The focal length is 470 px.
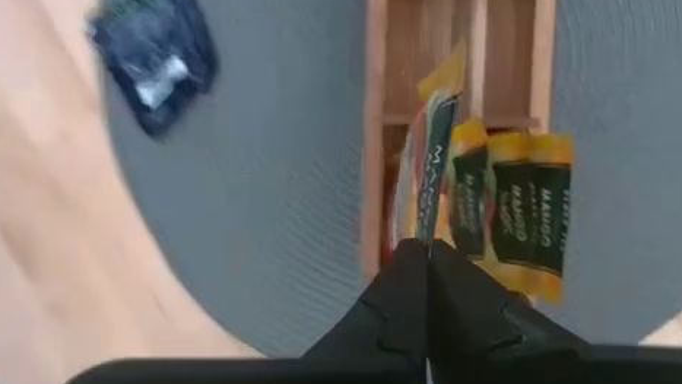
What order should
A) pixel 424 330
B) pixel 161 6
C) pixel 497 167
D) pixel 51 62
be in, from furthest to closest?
1. pixel 51 62
2. pixel 161 6
3. pixel 497 167
4. pixel 424 330

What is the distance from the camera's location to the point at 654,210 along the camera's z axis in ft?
0.77

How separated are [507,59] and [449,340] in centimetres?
19.0

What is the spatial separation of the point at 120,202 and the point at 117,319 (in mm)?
70

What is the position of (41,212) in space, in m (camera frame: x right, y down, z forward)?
(-0.174, 0.012, 0.289)

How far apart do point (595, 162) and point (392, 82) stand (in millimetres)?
114

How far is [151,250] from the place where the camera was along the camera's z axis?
0.28 m

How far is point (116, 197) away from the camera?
28.1cm

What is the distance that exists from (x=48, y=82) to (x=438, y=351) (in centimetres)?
28.3

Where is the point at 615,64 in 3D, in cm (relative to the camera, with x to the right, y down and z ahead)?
(14.2, -6.5, 23.1)

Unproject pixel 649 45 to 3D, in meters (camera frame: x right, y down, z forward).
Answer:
(0.158, -0.075, 0.227)

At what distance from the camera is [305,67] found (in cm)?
25.5

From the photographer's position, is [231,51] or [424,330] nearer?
[424,330]

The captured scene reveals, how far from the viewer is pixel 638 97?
0.756 ft

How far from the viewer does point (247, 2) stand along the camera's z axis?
0.838 feet

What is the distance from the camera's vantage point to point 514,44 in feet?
0.74

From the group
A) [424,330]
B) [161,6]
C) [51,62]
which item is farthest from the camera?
[51,62]

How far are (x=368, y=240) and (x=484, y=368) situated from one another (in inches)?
5.92

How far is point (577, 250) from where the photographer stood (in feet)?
0.80

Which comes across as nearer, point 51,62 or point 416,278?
point 416,278

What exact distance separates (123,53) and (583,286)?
0.909ft

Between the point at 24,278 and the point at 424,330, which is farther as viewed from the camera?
the point at 24,278

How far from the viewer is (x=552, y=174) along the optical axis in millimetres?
179
